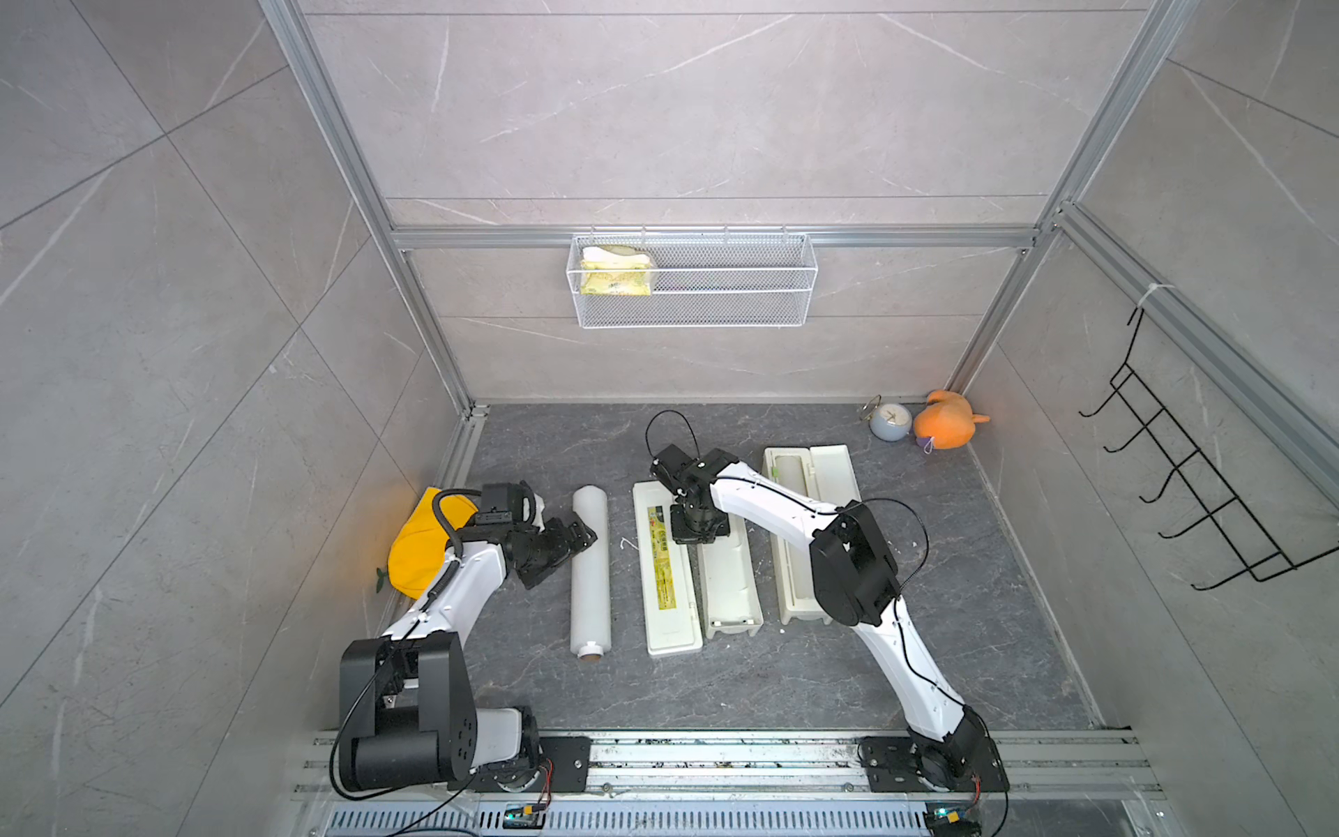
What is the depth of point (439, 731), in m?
0.424
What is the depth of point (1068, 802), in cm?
72.8
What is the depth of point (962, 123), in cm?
80.9
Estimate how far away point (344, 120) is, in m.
0.789
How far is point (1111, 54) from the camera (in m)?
0.744
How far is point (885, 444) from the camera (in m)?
1.144
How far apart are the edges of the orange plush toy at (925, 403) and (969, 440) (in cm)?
11.6
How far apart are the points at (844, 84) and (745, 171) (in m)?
0.184
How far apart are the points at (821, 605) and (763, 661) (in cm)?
27.2
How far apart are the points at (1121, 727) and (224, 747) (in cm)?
127.3
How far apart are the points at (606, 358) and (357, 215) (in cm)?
52.9
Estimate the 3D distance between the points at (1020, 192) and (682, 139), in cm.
59.8
